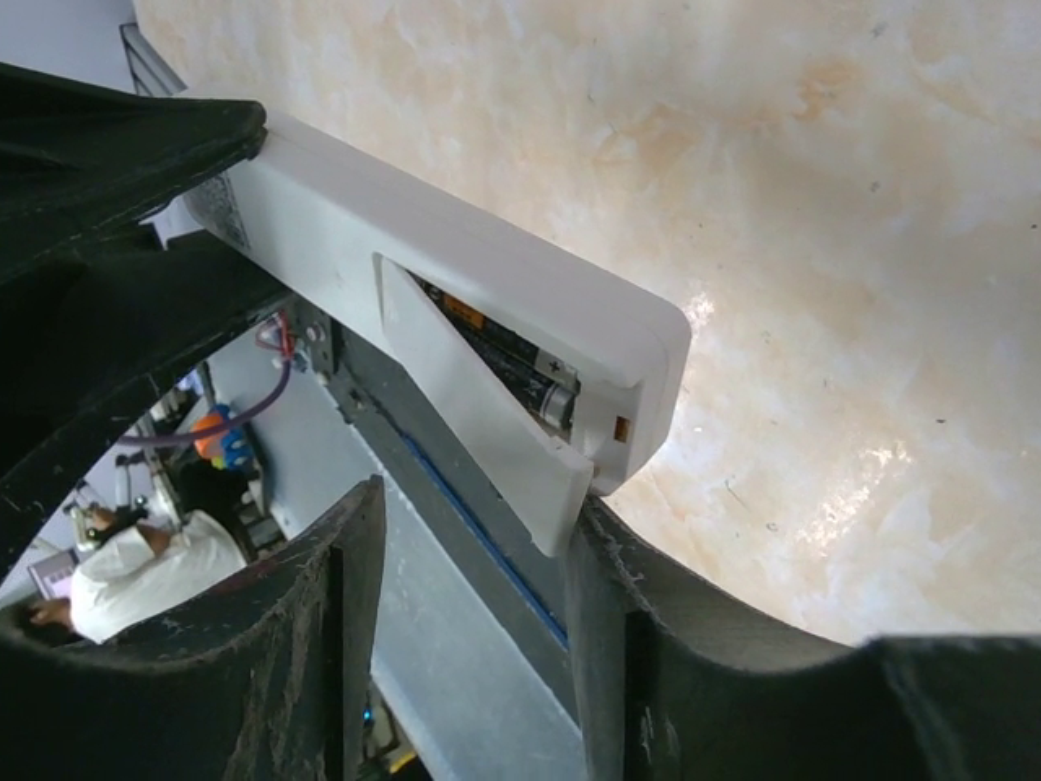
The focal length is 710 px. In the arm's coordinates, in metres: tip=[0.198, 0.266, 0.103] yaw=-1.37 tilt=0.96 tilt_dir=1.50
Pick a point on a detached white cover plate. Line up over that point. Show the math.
Detached white cover plate: pixel (526, 459)
Going straight down, the gripper lands at: (747, 351)
Error right in the picture ≈ 0.017 m, after correcting for the viewing angle (in raw pixels, the point is left of the landing spot)
Error up in the picture ≈ 0.022 m, after correcting for the viewing angle (in raw pixels, the point is below the landing spot)
Picture right, in the arm's axes = (cos(yaw), sin(yaw)) = (cos(-1.37), sin(-1.37)) = (0.199, -0.980)
Picture up, in the arm's axes = (-sin(yaw), cos(yaw)) = (0.980, 0.199)
Move = error right · picture right + error up · picture up = 0.017 · (0.199, -0.980) + 0.022 · (0.980, 0.199) = (0.025, -0.012) m
Goal = tip + move = (0.198, 0.266) + (0.025, -0.012) = (0.223, 0.254) m
Distance to move = √(0.025² + (-0.012)²) = 0.028 m
Lined up to begin with (within 0.02 m)? 0.028 ≥ 0.02, so no
